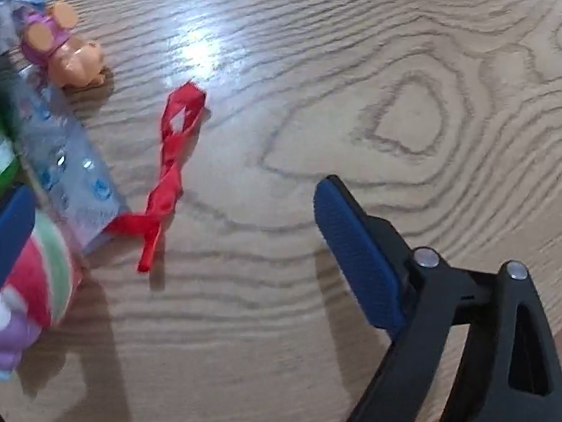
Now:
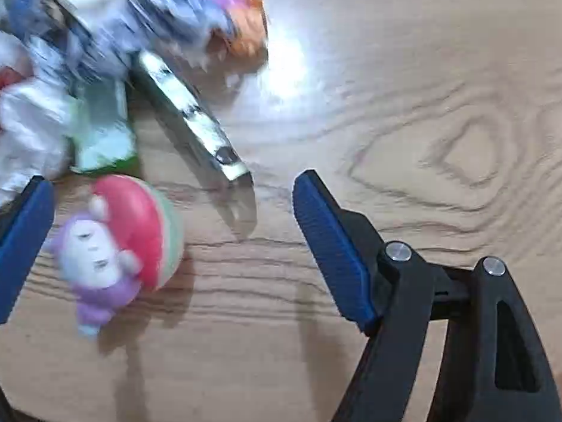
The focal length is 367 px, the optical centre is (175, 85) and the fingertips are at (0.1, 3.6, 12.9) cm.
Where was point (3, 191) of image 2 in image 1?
out of view
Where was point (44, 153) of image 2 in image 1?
out of view
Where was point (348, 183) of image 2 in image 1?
[262, 174]
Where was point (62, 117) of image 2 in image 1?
out of view
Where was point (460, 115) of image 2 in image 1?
[390, 75]
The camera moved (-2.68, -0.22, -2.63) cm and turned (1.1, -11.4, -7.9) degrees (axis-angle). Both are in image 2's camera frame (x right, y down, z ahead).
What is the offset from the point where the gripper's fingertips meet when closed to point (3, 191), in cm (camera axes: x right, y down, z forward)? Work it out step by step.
Same point in image 1: out of view, so can't triangulate
Estimated depth ≈ 21.0 cm
Right of the camera ≈ -11.0 cm
Down from the camera ≈ 6.8 cm
From the fingertips = (right, down, depth) − fingertips = (-11.0, 6.8, 21.0) − (0.1, 3.6, 12.9) = (-11.1, 3.2, 8.1) cm
Between the fingers? no
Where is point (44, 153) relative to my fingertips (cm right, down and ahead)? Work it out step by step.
Same point in image 1: out of view, so can't triangulate
Estimated depth ≈ 19.6 cm
Right of the camera ≈ -7.4 cm
Down from the camera ≈ 3.8 cm
From the fingertips = (right, down, depth) − fingertips = (-7.4, 3.8, 19.6) − (0.1, 3.6, 12.9) = (-7.5, 0.2, 6.7) cm
Between the fingers? no
